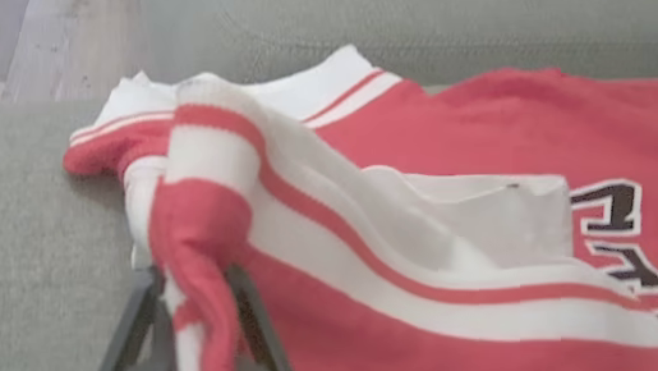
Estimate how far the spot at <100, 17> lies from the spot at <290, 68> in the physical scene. approx. 99 centimeters
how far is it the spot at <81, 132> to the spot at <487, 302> approx. 18 centimeters
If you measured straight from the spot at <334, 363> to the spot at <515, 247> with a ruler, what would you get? approx. 8 centimeters
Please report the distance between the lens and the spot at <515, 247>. approx. 18 centimeters
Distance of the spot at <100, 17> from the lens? approx. 132 centimeters
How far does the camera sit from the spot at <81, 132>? approx. 25 centimeters
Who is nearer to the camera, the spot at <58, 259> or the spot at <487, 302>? the spot at <487, 302>
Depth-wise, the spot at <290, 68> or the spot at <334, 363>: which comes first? the spot at <334, 363>
